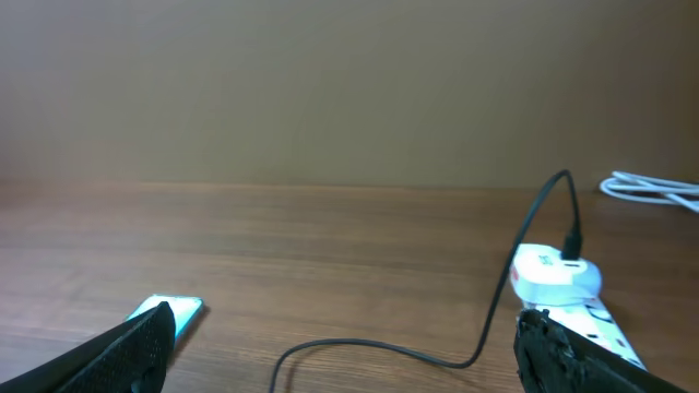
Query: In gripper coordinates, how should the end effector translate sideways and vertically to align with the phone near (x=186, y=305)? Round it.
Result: left by 17 cm; down by 19 cm
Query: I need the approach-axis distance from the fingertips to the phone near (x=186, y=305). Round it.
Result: 21 cm
